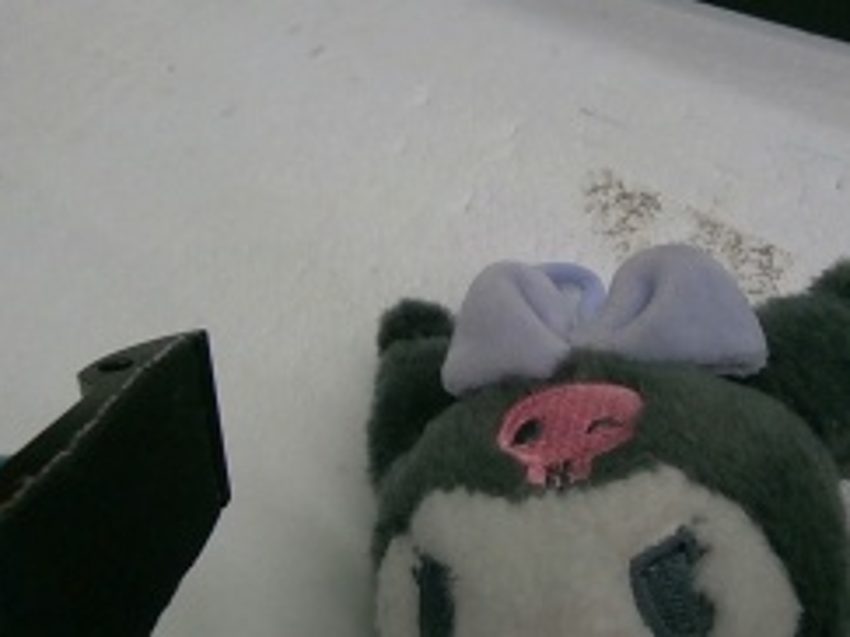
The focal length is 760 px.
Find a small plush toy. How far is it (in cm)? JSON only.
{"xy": [620, 432], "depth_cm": 9.1}
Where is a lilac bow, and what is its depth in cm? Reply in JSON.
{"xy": [540, 313], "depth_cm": 11.4}
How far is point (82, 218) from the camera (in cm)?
19.4
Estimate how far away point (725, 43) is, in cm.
21.1
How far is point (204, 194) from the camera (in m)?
0.195
